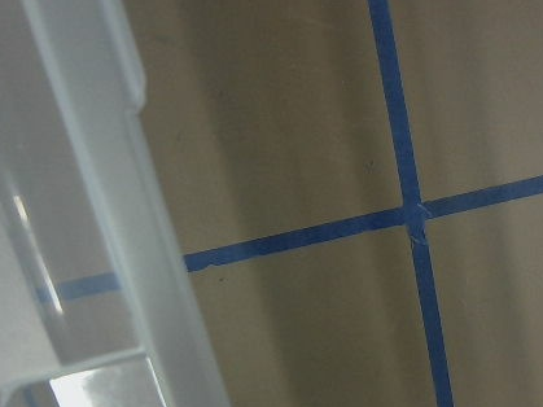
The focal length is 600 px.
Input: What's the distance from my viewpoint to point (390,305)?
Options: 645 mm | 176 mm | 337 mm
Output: 337 mm
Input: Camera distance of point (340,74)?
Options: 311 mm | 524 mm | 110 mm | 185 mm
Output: 311 mm
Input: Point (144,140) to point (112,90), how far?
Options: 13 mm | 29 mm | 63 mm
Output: 29 mm
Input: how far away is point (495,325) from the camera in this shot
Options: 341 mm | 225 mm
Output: 341 mm
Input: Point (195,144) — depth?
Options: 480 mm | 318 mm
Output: 318 mm
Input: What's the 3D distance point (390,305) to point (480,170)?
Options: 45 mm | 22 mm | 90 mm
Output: 90 mm
